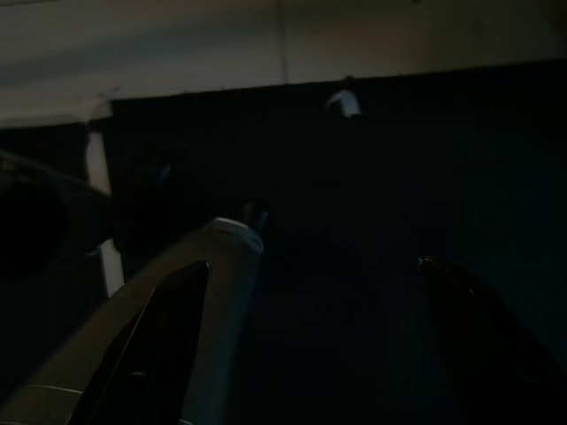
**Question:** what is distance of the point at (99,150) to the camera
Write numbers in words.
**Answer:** six hundred thirty-seven millimetres

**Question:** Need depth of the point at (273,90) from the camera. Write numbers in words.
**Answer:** six hundred six millimetres

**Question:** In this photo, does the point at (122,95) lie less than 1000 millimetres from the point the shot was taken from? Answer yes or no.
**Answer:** yes

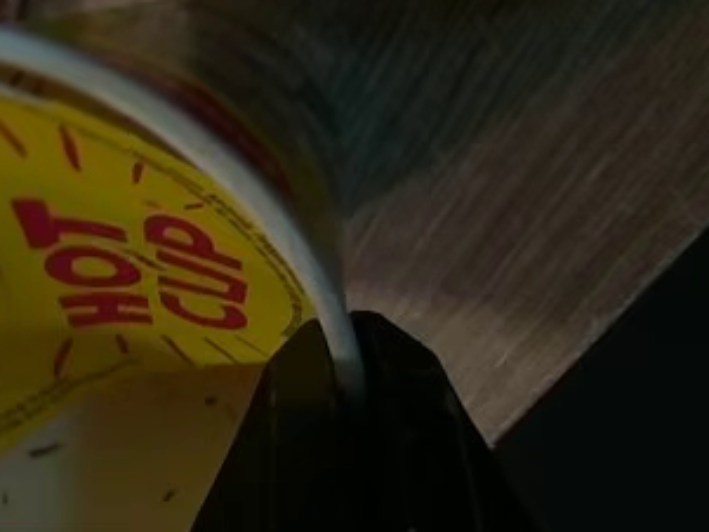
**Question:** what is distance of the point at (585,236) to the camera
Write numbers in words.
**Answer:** one hundred sixty-five millimetres

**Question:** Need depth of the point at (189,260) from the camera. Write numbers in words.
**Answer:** one hundred forty-one millimetres

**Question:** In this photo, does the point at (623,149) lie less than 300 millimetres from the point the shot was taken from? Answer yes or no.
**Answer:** yes

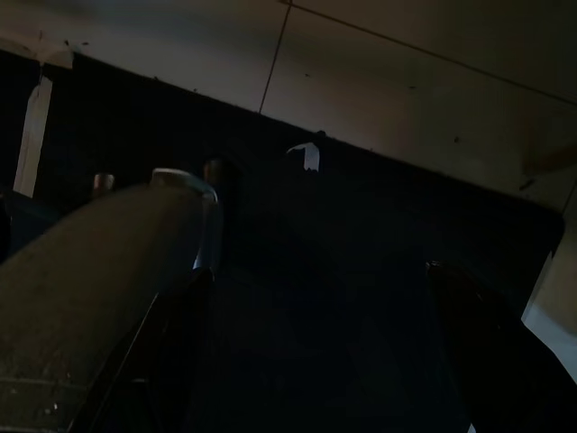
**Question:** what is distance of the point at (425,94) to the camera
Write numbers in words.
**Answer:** five hundred ninety millimetres

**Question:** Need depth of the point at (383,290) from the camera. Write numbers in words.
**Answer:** six hundred thirty-eight millimetres

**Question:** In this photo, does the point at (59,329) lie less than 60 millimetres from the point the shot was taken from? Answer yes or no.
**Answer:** no

